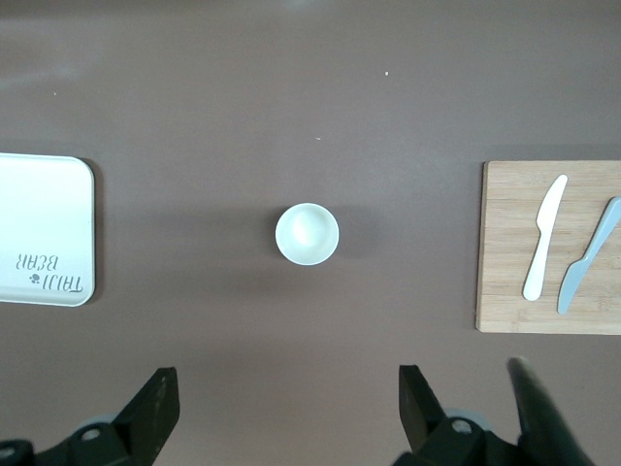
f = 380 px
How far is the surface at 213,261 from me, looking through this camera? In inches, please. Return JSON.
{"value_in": 21.6}
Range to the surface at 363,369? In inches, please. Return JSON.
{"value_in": 21.8}
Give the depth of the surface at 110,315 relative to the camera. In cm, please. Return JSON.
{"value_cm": 56.5}
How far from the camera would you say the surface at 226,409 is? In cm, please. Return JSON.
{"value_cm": 57.2}
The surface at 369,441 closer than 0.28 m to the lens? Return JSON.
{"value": false}
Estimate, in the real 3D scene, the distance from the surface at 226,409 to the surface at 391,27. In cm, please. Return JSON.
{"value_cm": 59.9}
